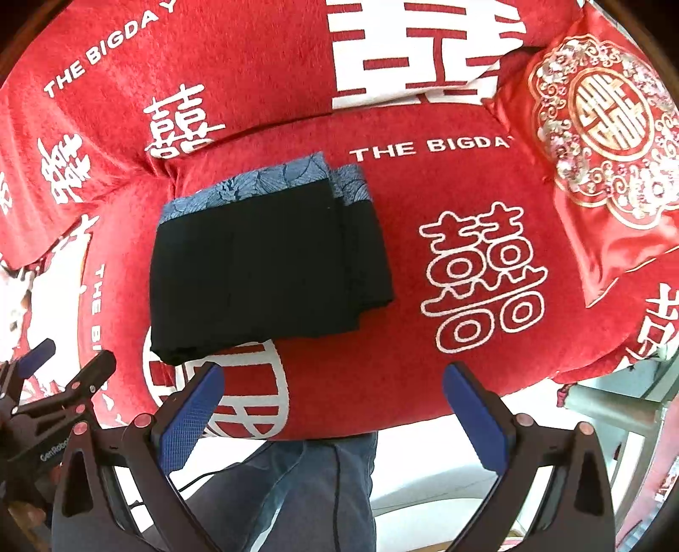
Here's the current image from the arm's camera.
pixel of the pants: (263, 268)
